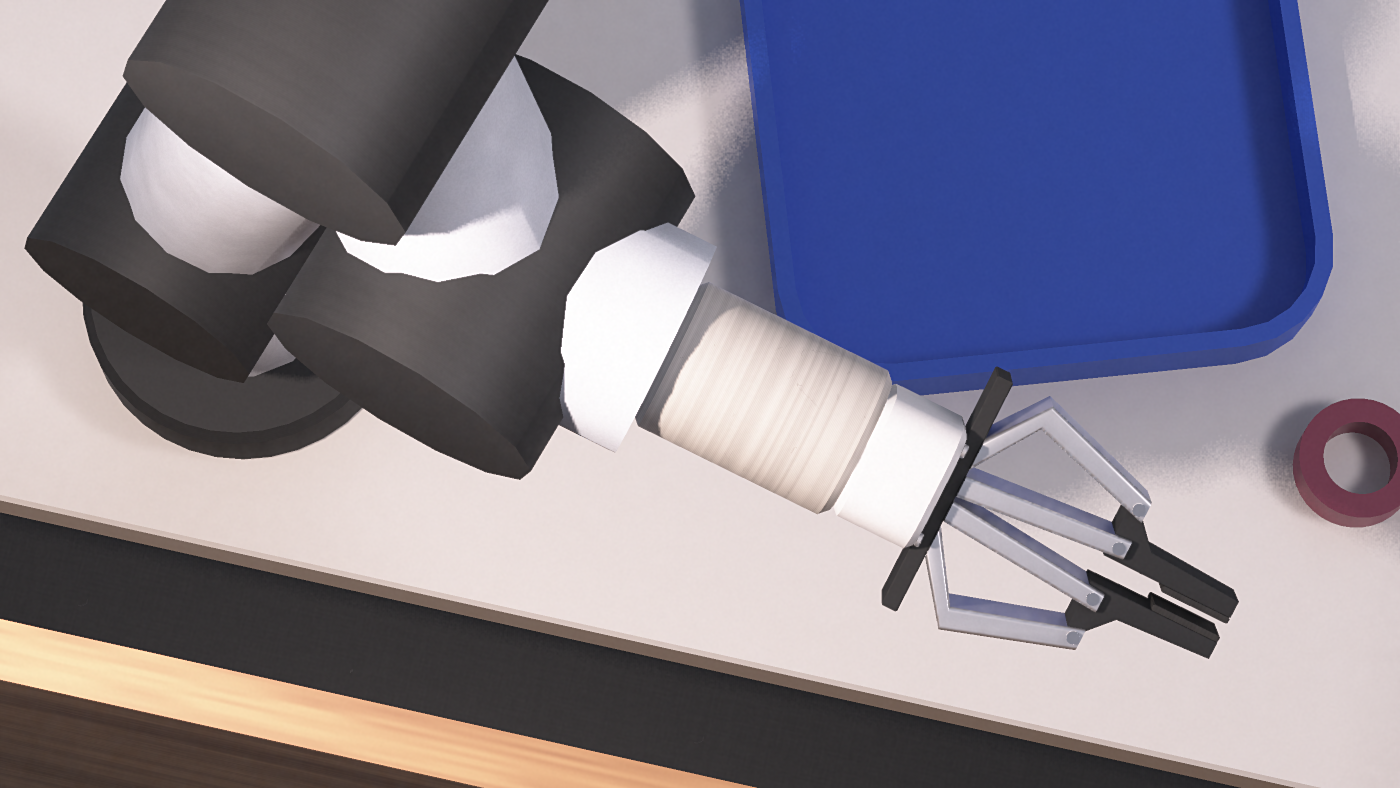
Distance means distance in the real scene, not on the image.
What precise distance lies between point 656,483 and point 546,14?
220 millimetres

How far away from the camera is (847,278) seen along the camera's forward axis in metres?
1.863

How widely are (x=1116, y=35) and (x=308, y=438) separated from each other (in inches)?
15.78

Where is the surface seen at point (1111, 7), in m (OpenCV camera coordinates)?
(0.183, -0.172, 1.898)

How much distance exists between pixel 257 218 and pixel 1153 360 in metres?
0.480

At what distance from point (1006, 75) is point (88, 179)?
443 mm

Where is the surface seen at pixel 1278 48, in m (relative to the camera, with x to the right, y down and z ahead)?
(0.256, -0.153, 1.886)

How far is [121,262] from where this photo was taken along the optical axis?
1.635m

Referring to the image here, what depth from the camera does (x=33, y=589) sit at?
8.156ft

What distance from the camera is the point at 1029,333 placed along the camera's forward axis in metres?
1.858

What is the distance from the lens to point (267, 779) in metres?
1.511

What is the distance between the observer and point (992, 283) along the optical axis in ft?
6.115

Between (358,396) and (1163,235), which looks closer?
(358,396)

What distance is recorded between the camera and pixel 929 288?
73.34 inches

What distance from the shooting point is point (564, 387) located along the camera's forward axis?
56.39 inches

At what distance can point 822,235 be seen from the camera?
73.55 inches

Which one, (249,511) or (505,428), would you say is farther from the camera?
(249,511)

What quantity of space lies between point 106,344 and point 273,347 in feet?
0.264

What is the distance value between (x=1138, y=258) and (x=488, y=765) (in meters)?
0.548

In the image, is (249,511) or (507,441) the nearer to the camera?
(507,441)

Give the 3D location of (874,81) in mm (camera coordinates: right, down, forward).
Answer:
(77, -138, 1887)
